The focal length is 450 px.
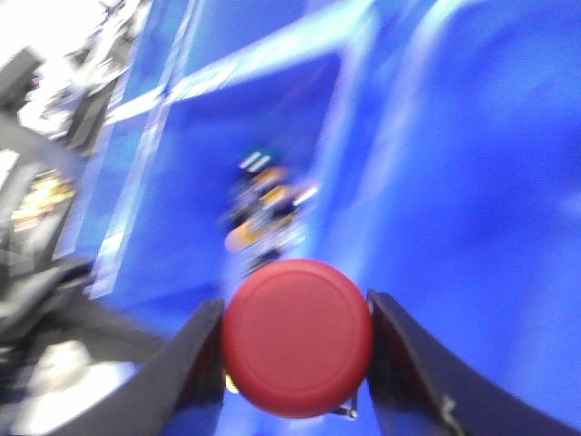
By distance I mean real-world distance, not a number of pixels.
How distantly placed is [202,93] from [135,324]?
28.5 centimetres

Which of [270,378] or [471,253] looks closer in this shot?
[270,378]

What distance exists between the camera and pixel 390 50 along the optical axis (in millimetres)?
281

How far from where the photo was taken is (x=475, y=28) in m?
0.22

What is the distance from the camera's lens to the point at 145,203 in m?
0.62

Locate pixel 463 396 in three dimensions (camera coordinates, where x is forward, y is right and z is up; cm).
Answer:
(7.0, 2.7, -2.9)

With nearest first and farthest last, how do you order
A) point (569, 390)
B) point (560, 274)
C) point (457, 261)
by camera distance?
point (457, 261) < point (569, 390) < point (560, 274)

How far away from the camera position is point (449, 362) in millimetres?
80

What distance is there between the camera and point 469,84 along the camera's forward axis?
23.3 centimetres

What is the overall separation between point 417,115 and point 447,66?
0.03 meters

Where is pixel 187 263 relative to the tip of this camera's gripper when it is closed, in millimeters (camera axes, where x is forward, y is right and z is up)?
(544, -151, -51)

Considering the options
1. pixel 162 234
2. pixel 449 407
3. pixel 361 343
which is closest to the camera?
pixel 449 407

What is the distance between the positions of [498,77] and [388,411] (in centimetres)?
20.5

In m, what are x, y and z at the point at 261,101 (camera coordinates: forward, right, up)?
(0.441, -0.025, 0.105)

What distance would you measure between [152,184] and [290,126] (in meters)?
0.23

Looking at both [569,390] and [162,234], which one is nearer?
[569,390]

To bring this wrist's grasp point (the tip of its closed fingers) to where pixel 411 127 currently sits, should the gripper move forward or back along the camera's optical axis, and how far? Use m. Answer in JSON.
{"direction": "forward", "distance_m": 0.107}

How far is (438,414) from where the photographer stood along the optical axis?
0.216 feet

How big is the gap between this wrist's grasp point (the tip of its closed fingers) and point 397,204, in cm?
12.3

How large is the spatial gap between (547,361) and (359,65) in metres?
0.22

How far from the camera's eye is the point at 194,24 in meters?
0.63

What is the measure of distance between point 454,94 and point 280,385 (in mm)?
181

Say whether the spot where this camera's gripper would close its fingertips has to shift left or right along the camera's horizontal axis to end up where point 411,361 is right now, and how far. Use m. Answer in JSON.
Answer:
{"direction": "right", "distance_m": 0.019}

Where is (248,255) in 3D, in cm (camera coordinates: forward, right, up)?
(57.6, -5.1, -6.2)

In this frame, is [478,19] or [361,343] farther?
[478,19]

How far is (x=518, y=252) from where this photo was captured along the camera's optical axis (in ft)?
0.91

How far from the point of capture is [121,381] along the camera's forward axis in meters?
0.25
